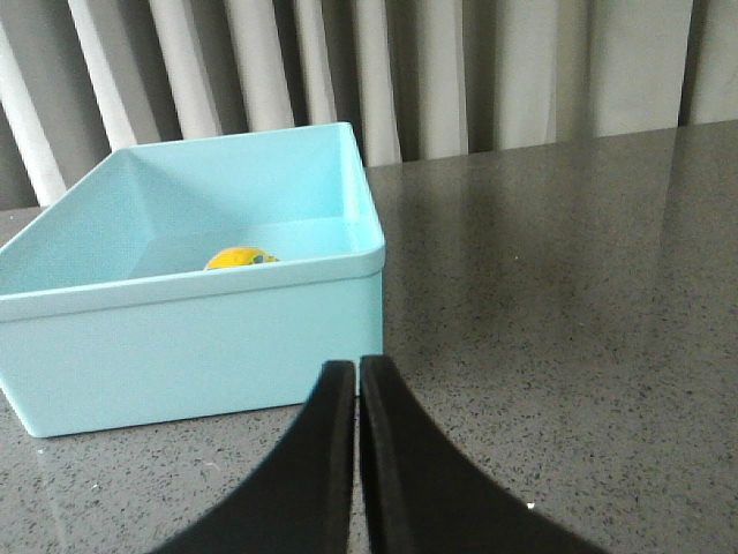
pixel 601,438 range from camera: 12 inches
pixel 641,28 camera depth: 29 inches
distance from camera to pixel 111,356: 12 inches
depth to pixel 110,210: 20 inches
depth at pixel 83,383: 13 inches
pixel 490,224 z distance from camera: 22 inches
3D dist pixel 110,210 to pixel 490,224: 14 inches
